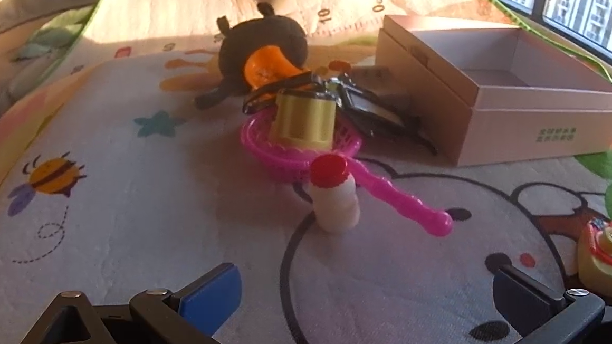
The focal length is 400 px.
Q1. Relative to the long handle @ (410, 206), where is the red cap @ (327, 170) along the camera's left/right, up/down and forward/back axes?
a: left: 4.5 centimetres / up: 2.0 centimetres / back: 0.5 centimetres
b: right: 4.5 centimetres / up: 2.0 centimetres / back: 0.5 centimetres
A1. a

Q2. Which way along the image's horizontal axis does the pink cardboard box @ (495, 94) need to go to meet the dark plush toy? Choose left or right.
a: right
b: left
A2. b

Q3. Suppose the fingers open to 1 centimetre. Is the red cap @ (327, 170) too wide to slip between them?
a: Yes
b: No
A3. a

Q4. Is the long handle supposed to come closer to the camera or go farther from the camera to get to the dark plush toy?
a: farther
b: closer
A4. a

